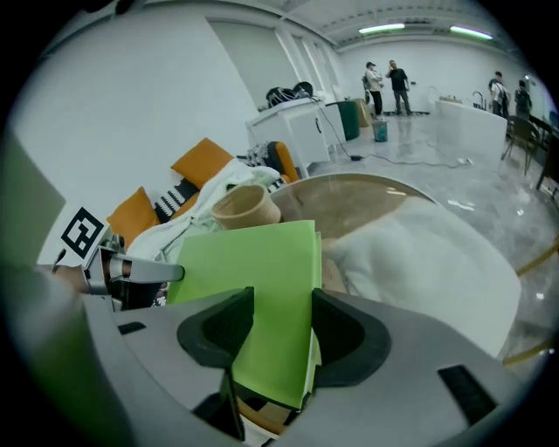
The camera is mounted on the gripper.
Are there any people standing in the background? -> Yes, there are.
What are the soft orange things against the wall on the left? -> They are cushions.
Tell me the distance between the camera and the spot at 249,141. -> Approx. 125.8 centimetres
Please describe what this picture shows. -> A fisheye view from a gripper shows its jaws around a green book beside a round table with a white cloth, in a large white room with a shiny floor, a sofa and several people farther back.
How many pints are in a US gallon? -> Eight pints
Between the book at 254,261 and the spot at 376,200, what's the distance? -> Approx. 33.7 centimetres
